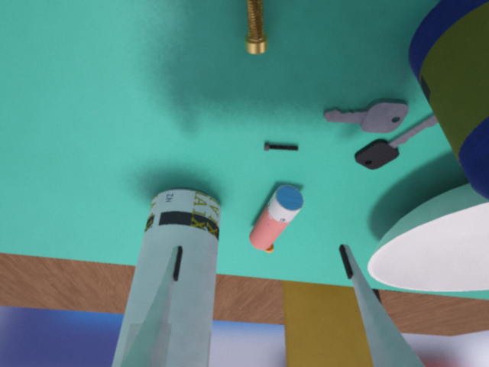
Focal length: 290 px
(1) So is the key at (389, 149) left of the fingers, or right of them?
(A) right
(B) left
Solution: A
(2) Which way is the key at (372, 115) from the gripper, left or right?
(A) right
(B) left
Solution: A
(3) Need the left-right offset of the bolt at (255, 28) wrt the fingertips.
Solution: 0.3 cm left
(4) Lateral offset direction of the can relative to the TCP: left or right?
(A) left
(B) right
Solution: A
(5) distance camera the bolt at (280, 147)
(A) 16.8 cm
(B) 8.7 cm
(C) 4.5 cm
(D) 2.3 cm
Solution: A
